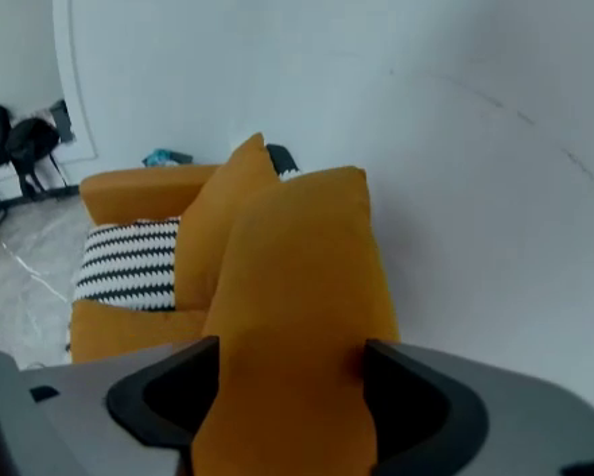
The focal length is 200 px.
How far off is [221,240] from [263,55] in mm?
841

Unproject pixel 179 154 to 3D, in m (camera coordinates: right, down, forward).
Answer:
(-0.701, -0.512, 1.074)

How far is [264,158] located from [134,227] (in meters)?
0.51

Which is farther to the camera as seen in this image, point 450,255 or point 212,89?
point 212,89

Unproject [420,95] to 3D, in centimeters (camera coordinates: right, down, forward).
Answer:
(15.2, -17.3, 20.0)

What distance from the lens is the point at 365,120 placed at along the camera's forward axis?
0.29 m

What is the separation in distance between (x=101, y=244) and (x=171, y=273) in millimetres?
287

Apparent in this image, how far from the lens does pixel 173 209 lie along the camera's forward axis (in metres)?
0.61

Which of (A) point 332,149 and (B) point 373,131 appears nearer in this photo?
(B) point 373,131

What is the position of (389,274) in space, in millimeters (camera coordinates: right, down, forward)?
(133, 51, 277)

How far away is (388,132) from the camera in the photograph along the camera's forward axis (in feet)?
0.84

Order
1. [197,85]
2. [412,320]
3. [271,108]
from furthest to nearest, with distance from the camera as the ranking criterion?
[197,85] → [271,108] → [412,320]

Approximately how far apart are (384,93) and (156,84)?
3.645 feet

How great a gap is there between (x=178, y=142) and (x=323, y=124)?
1027mm

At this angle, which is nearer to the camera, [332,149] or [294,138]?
[332,149]

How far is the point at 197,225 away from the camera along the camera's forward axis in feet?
1.52

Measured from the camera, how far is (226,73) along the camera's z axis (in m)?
0.84

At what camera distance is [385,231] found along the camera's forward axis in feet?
0.92

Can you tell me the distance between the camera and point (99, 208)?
0.50m

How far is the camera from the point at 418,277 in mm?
232

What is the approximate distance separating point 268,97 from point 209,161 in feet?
2.26

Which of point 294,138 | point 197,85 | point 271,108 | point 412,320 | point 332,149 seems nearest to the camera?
point 412,320

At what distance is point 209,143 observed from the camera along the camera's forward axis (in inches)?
43.42
